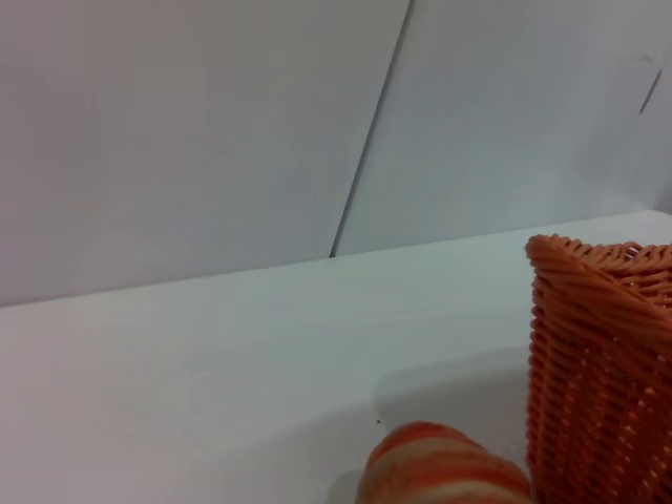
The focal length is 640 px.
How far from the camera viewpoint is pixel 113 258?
30.0cm

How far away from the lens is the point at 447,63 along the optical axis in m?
0.384

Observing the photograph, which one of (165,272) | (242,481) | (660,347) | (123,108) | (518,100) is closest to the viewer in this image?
(660,347)

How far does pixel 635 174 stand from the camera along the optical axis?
0.706 meters

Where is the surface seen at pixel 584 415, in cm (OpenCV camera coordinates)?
(8.7, 5.5, 22.0)

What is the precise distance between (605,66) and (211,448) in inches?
17.94

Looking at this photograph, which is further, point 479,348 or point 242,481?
point 479,348

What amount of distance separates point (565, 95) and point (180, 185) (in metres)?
0.337

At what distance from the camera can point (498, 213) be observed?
0.536 m

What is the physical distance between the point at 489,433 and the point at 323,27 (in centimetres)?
20.3

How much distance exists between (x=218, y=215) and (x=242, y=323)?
58 millimetres

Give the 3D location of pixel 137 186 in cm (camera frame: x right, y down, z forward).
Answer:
(-8.6, -3.1, 28.8)

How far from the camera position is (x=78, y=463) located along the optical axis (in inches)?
8.23

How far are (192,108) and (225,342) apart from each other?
0.349 feet

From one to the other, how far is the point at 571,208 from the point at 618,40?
172 mm

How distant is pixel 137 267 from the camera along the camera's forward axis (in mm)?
312

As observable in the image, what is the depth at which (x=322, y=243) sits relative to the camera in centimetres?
39.7

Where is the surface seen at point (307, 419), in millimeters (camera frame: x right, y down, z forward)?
(-9, 67, 259)

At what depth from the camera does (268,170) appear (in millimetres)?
334

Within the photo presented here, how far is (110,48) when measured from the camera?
0.248 meters

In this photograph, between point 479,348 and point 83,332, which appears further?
point 479,348

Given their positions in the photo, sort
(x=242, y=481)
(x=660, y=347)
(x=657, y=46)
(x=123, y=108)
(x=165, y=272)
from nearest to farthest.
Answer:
(x=660, y=347) → (x=242, y=481) → (x=123, y=108) → (x=165, y=272) → (x=657, y=46)

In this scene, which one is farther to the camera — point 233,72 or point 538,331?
point 233,72
